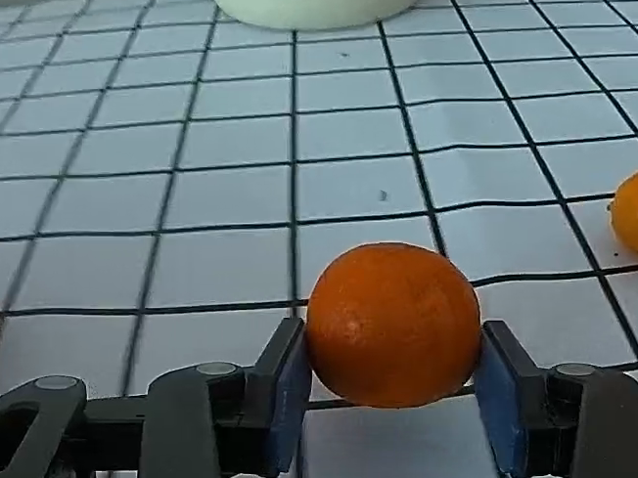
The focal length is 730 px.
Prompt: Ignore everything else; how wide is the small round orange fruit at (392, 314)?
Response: approximately 3.3 cm

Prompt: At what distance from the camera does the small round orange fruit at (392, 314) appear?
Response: approximately 13.3 cm

